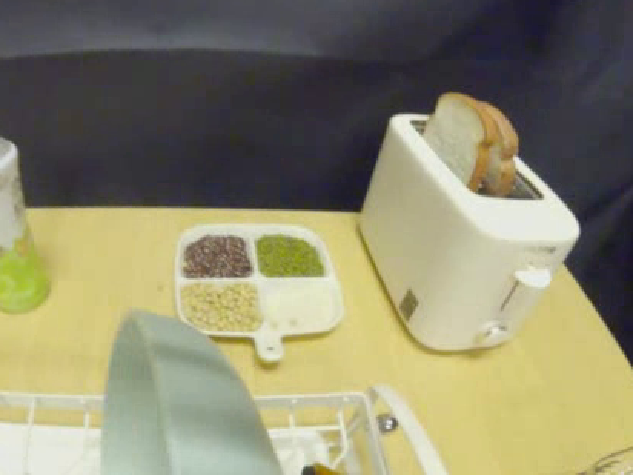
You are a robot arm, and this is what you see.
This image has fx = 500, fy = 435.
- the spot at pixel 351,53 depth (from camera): 59 cm
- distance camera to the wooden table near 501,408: 42 cm
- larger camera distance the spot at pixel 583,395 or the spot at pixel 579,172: The spot at pixel 579,172
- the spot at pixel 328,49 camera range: 58 cm
